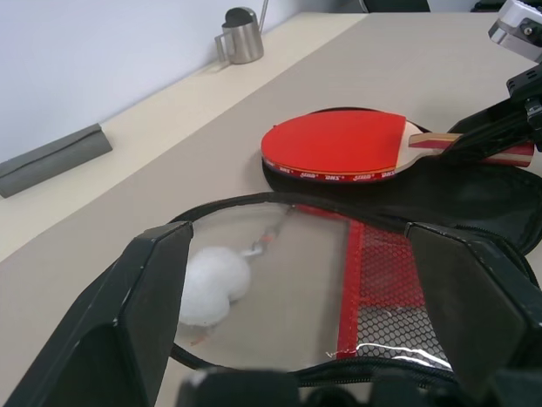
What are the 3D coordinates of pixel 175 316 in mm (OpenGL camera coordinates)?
(-24, -28, -85)

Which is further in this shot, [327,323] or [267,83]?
[267,83]

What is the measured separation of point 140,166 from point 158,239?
16.14 inches

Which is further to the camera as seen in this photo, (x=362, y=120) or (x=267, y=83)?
(x=267, y=83)

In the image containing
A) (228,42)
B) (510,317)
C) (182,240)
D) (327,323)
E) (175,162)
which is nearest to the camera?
(510,317)

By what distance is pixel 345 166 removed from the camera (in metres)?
0.301

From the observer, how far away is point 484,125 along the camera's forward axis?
0.280m

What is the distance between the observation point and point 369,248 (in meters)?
0.250

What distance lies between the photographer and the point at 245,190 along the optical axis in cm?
35.1

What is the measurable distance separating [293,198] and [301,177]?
22 millimetres

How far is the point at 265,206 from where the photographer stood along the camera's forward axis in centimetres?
32.4

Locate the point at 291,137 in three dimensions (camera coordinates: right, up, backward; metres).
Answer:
(0.022, 0.070, -0.363)

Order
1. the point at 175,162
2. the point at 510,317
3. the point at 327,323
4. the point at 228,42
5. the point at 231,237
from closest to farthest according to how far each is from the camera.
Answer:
the point at 510,317 → the point at 327,323 → the point at 231,237 → the point at 175,162 → the point at 228,42

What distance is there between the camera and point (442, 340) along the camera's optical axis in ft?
0.265

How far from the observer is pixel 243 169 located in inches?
15.04

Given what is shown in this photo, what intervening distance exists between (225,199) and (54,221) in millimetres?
224

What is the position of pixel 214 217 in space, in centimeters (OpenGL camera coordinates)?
(-5.3, -1.3, -32.7)

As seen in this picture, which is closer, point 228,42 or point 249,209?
point 249,209

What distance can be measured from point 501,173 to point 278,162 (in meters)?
0.195

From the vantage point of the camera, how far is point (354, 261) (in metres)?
0.245

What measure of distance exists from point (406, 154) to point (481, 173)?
0.219 feet

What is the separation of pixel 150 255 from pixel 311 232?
225 millimetres

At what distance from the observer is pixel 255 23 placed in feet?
2.170
